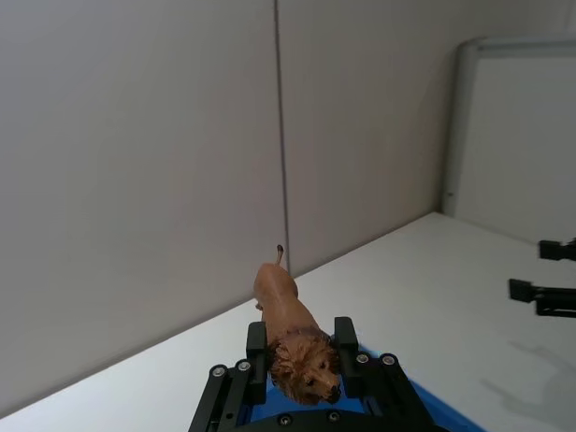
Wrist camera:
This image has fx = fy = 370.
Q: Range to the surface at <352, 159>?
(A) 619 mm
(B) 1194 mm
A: (A)
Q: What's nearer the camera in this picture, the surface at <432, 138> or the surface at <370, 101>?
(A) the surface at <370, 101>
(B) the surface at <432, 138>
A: (A)
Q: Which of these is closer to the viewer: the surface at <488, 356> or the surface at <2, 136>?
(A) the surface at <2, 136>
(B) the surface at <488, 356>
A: (A)
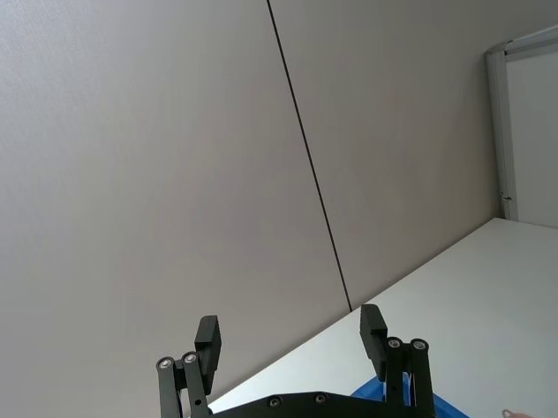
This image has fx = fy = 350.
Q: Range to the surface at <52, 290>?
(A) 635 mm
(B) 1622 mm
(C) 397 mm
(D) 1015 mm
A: (C)
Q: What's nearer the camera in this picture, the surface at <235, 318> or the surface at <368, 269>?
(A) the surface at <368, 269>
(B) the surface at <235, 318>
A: (B)
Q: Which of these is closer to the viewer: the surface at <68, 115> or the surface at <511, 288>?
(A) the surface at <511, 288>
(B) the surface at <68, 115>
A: (B)
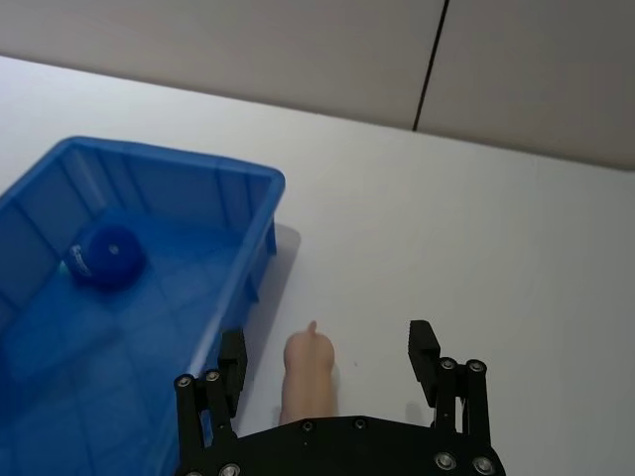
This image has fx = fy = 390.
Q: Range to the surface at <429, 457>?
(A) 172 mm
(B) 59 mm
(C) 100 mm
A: (C)
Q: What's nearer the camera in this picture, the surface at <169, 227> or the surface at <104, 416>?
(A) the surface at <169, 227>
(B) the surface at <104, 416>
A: (B)
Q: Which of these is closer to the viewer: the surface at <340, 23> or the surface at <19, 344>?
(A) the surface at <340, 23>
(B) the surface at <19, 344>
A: (B)
